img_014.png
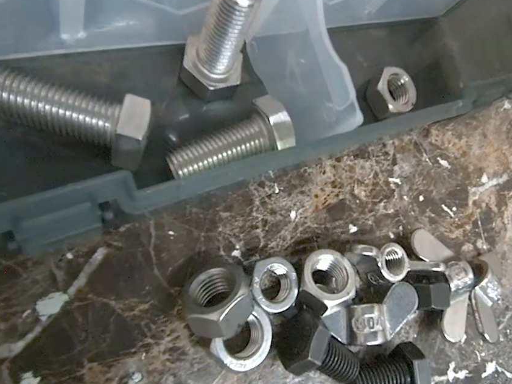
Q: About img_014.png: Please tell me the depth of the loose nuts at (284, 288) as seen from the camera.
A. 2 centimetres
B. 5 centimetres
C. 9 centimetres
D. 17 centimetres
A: D. 17 centimetres
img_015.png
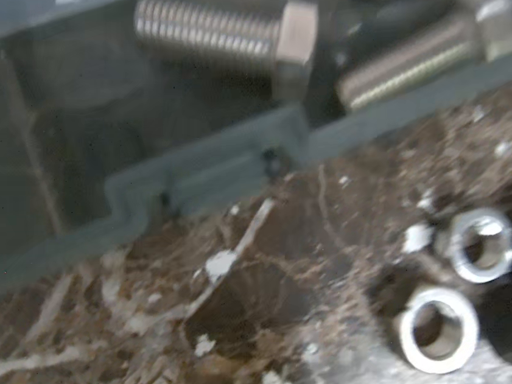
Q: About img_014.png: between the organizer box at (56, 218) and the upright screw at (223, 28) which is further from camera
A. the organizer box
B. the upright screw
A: B. the upright screw
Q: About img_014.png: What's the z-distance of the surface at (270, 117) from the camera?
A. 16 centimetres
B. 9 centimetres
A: A. 16 centimetres
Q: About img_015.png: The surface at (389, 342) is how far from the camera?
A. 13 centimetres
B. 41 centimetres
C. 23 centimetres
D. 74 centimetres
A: A. 13 centimetres
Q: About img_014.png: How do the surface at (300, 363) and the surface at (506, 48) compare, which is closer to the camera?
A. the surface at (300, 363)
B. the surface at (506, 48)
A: A. the surface at (300, 363)
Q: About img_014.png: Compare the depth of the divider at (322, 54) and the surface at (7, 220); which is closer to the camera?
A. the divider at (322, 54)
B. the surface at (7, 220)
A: B. the surface at (7, 220)
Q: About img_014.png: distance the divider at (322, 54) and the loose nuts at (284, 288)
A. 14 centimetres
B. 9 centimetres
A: B. 9 centimetres
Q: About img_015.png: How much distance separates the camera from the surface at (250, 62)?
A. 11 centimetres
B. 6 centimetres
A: A. 11 centimetres
